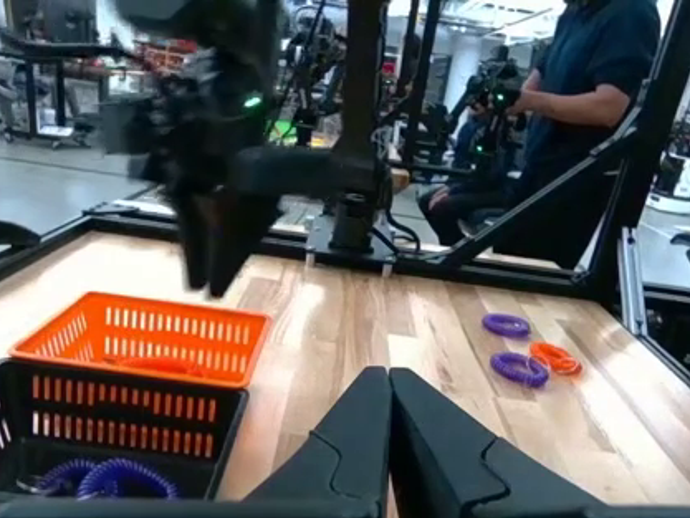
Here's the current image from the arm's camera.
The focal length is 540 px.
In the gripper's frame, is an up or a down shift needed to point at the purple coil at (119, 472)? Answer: Down.
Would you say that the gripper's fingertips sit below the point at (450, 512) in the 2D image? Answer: No.
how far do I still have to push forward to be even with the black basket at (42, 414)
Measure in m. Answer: 0.201 metres.
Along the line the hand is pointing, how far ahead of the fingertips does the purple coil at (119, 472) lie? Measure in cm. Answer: 15.8 centimetres.
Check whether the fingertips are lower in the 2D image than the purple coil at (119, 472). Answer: No.
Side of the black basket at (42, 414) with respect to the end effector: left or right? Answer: Left.
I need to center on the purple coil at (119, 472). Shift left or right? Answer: Left.
